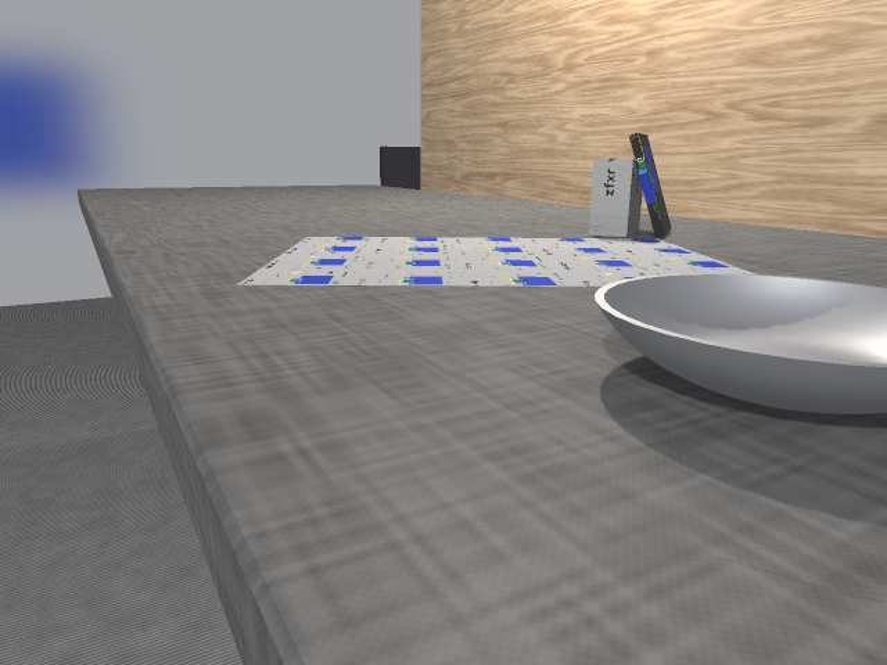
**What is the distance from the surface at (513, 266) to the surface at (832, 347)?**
around 20.8 cm

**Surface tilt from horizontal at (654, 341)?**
around 53°

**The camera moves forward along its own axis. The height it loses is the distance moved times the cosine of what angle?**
around 75°

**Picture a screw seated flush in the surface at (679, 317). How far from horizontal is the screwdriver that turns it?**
around 53°

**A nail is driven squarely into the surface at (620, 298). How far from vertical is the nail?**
around 54°

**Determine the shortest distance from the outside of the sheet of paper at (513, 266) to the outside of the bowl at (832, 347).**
around 9.2 cm

